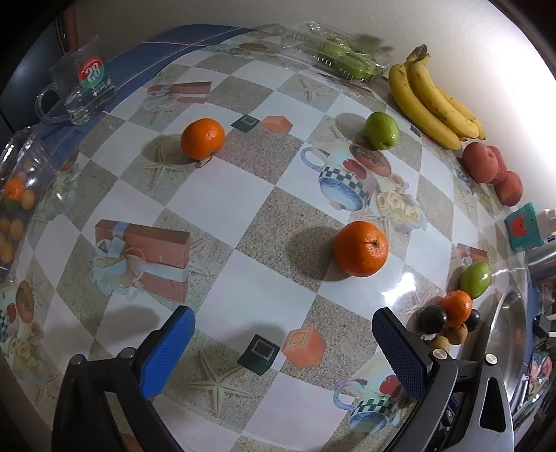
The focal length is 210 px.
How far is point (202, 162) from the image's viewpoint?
0.17 metres

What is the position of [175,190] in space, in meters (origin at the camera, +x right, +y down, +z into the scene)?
(-0.086, -0.044, 0.155)

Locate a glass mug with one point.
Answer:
(85, 92)

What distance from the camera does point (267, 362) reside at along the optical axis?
129mm

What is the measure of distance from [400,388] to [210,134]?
0.27 meters

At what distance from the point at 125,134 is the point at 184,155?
9.2 cm

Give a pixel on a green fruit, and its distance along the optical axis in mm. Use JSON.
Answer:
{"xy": [381, 130], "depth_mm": 181}

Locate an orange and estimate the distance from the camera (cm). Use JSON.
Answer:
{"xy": [361, 249], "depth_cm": 13.1}

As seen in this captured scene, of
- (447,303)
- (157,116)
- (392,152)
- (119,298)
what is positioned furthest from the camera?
(392,152)

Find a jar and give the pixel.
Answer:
(15, 201)

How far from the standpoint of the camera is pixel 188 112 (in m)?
0.18

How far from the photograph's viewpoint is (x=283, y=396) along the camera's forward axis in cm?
12.3

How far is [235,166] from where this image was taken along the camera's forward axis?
0.559 feet

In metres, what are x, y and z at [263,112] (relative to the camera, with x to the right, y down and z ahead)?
(-0.019, -0.142, 0.195)

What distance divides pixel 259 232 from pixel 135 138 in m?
0.17

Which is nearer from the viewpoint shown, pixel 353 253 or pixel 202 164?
pixel 353 253

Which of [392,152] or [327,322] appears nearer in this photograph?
[327,322]

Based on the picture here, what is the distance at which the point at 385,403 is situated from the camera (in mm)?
129

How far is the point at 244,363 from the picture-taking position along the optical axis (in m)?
0.13

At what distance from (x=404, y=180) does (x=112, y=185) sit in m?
0.30

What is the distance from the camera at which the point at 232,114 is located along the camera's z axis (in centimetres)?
18.8
